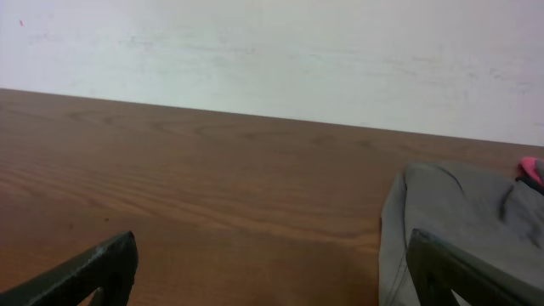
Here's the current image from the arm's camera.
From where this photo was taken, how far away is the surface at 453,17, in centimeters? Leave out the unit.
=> 47
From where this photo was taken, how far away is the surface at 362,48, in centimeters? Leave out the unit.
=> 52
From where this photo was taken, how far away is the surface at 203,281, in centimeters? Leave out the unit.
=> 27
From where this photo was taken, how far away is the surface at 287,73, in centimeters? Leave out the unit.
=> 56
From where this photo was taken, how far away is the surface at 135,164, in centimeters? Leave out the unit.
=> 43
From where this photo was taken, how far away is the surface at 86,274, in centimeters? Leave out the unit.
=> 7
